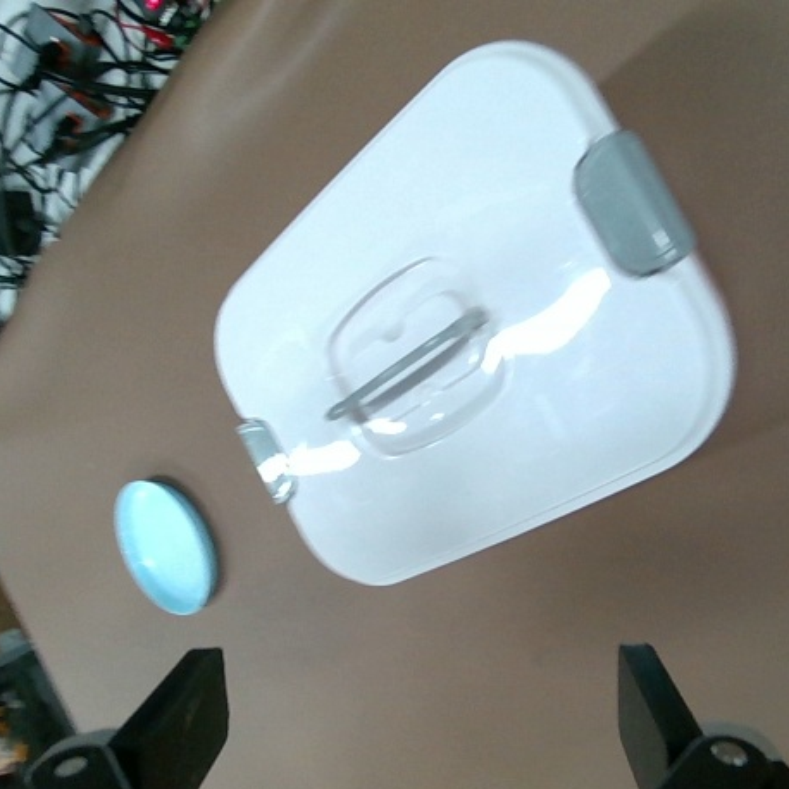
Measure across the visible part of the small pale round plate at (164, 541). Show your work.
Real size ≈ 18.3 cm
Opposite edges: (134, 482), (198, 609)
Size in pixels = sqrt((198 - 134)^2 + (609 - 482)^2) = 142 px
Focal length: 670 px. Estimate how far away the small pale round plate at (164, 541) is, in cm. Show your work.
Distance from the camera = focal length * real size / size in pixels = 670 * 18.3 / 142 = 86.3 cm
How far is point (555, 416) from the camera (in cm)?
35.9
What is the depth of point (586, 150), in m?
0.316
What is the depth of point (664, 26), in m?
0.423
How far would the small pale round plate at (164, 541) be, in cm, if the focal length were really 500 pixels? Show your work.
Distance from the camera = focal length * real size / size in pixels = 500 * 18.3 / 142 = 64.4 cm
